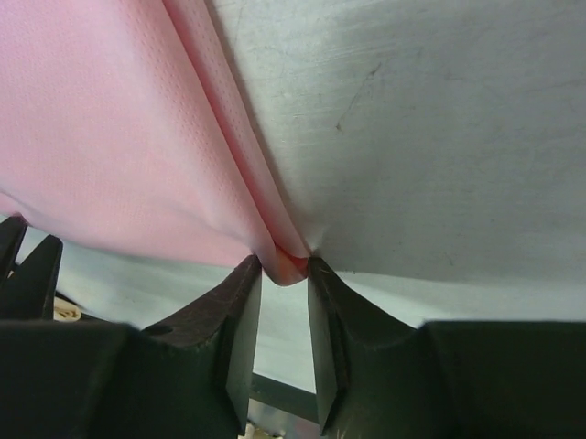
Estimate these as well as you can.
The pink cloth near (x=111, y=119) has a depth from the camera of 122 millimetres.
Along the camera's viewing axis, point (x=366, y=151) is 95 millimetres out.
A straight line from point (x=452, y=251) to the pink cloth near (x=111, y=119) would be 120 millimetres long.
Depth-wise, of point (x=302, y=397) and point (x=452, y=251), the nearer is point (x=452, y=251).
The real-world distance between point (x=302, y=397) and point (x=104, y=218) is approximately 280 millimetres.
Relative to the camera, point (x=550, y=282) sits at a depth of 105 millimetres.
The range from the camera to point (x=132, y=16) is 82 millimetres.
